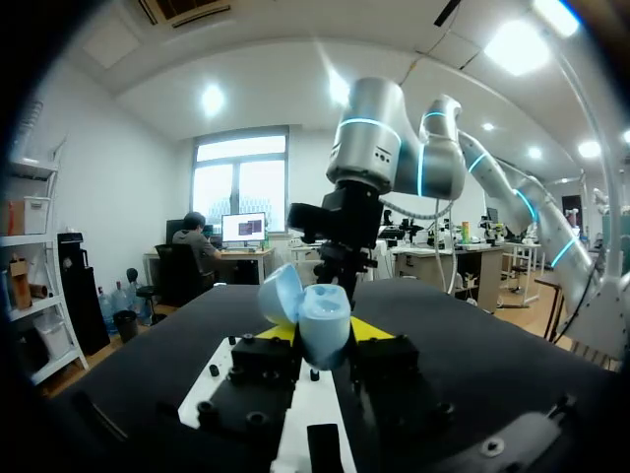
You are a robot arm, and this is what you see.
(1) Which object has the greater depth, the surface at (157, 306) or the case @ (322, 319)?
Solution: the surface at (157, 306)
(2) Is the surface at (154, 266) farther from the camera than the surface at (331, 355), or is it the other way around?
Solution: the surface at (154, 266)
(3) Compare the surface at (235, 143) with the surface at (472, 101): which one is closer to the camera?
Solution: the surface at (472, 101)
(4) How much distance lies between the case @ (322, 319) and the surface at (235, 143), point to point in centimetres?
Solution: about 339 centimetres
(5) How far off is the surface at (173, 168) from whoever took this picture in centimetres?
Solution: about 244 centimetres
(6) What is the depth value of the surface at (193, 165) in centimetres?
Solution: about 274 centimetres
